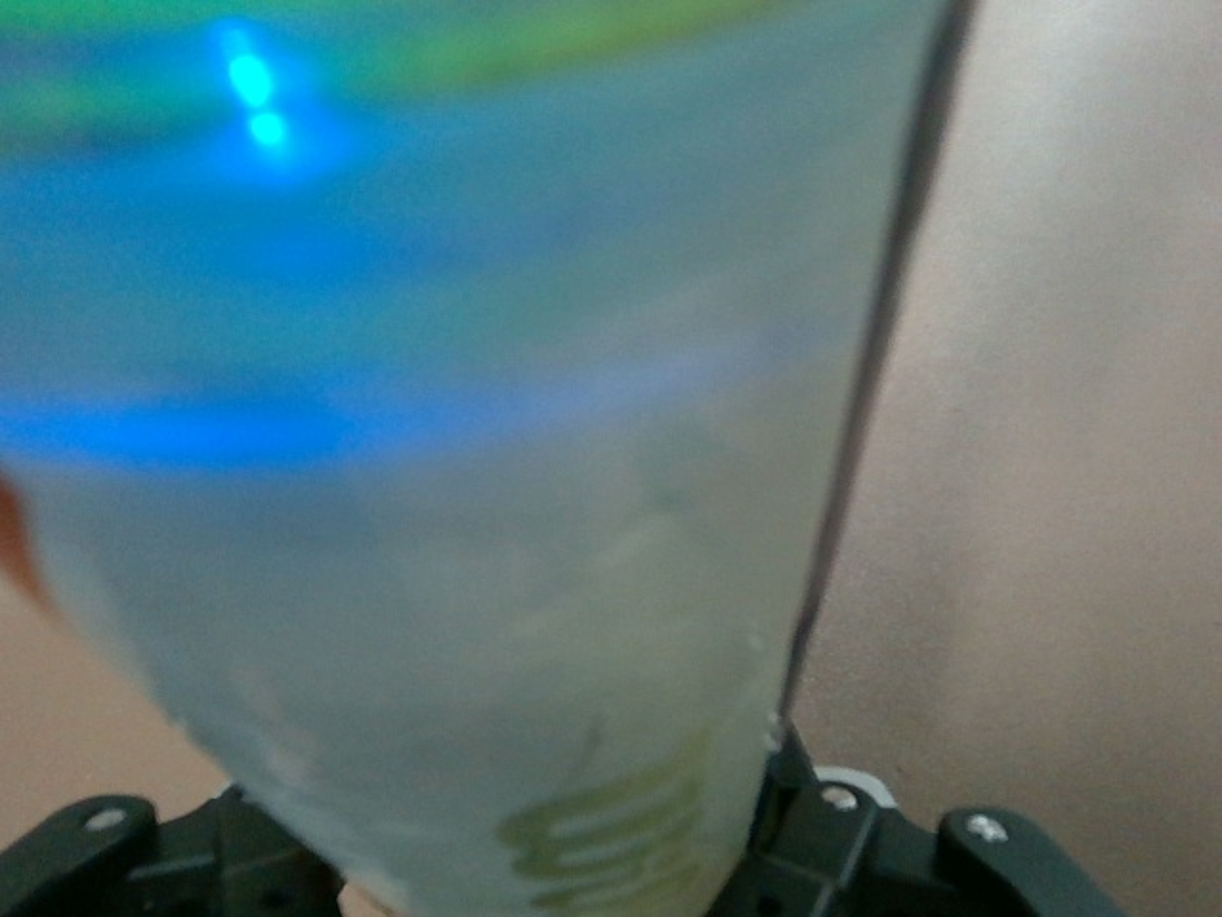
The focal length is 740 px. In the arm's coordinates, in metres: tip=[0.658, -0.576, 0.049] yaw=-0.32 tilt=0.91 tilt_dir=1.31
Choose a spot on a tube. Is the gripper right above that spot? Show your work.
Tube: pixel (480, 480)
Going straight down, the gripper lands at: (570, 746)
Error right in the picture: about -0.007 m
Error up in the picture: about 0.015 m
Picture right, in the arm's axes = (cos(yaw), sin(yaw)) = (cos(-0.32), sin(-0.32)) = (0.949, -0.315)
Picture up, in the arm's axes = (-sin(yaw), cos(yaw)) = (0.315, 0.949)
Move = error right * picture right + error up * picture up = -0.007 * (0.949, -0.315) + 0.015 * (0.315, 0.949) = (-0.002, 0.016) m
New position = tip + move = (0.658, -0.576) + (-0.002, 0.016) = (0.656, -0.560) m
Distance to move = sqrt((-0.002)^2 + 0.016^2) = 0.016 m
Lined up (within 0.02 m)? 0.016 < 0.02, so yes
